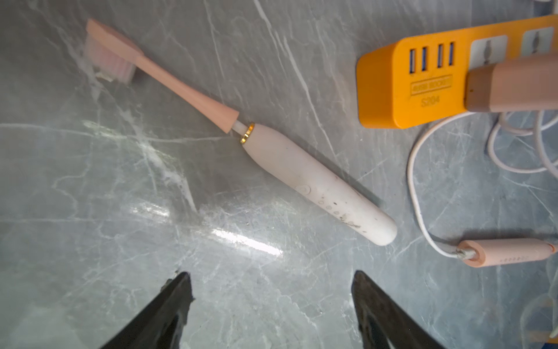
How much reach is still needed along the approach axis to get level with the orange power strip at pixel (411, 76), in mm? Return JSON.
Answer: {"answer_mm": 68}
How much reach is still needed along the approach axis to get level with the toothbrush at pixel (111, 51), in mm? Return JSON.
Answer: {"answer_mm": 42}
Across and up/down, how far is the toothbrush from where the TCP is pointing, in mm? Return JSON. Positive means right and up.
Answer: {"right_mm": -75, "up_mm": 93}
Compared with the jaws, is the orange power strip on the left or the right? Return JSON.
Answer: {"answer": "right"}
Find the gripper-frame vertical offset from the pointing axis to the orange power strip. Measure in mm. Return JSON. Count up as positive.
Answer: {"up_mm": 82}
